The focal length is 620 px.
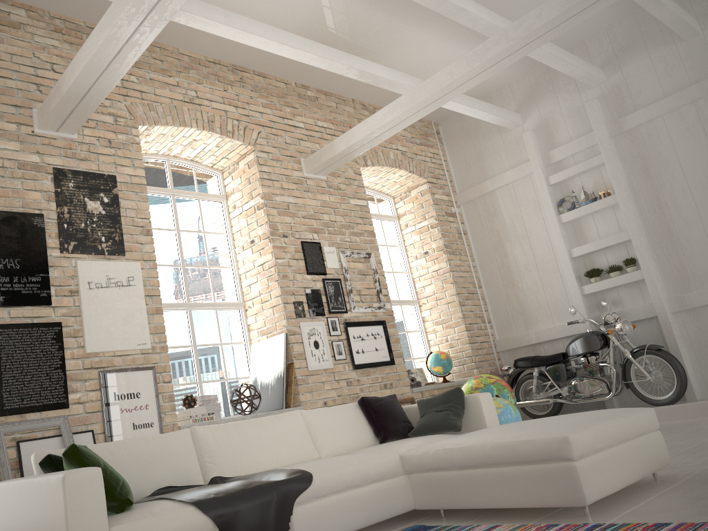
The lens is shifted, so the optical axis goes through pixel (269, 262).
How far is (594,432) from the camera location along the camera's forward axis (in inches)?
126

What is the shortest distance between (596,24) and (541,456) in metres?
6.61

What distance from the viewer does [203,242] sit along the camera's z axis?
695cm

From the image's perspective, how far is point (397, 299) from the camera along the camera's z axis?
879cm

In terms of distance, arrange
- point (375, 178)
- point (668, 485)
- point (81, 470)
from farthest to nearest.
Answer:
1. point (375, 178)
2. point (668, 485)
3. point (81, 470)

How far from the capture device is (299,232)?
6952 millimetres

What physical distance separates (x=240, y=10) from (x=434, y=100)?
84.7 inches

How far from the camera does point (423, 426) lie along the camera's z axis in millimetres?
4498

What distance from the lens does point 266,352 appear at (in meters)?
6.52

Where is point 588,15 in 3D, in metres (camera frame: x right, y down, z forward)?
(2.65, -2.05, 5.11)

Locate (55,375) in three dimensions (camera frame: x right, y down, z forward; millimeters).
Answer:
(-1643, 873, 4746)

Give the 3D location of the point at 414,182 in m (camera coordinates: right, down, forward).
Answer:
(2.13, -1.16, 9.03)

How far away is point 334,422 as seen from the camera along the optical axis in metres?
4.59

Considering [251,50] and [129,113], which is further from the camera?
[251,50]

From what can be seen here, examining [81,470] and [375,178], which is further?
[375,178]

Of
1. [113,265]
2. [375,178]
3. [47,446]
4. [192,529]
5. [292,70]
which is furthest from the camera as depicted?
[375,178]

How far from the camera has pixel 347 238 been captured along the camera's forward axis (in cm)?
743

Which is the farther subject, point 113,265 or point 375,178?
point 375,178

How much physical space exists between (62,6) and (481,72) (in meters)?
3.96

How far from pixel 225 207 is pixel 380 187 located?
2.87 metres

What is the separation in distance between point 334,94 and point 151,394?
4.86 m

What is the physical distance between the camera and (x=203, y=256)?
22.6ft

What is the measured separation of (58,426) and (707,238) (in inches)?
276
